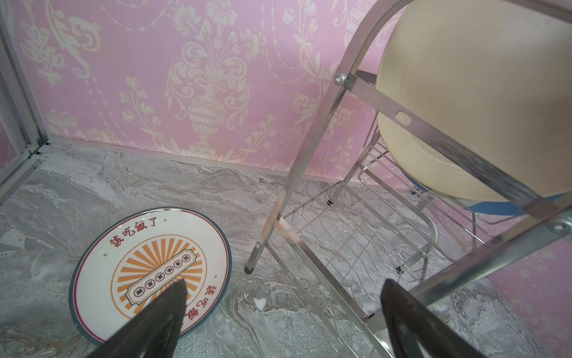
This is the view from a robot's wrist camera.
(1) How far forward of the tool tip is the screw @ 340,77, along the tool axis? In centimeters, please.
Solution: 12.4 cm.
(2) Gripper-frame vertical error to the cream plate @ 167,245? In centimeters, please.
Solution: Down by 16.3 cm.
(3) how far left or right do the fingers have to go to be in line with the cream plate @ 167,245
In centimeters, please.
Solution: Left by 19.6 cm.
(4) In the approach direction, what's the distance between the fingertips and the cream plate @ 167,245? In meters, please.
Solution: 0.191 m.
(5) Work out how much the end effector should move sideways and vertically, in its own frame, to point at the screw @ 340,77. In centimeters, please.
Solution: Right by 4.8 cm; up by 8.1 cm.
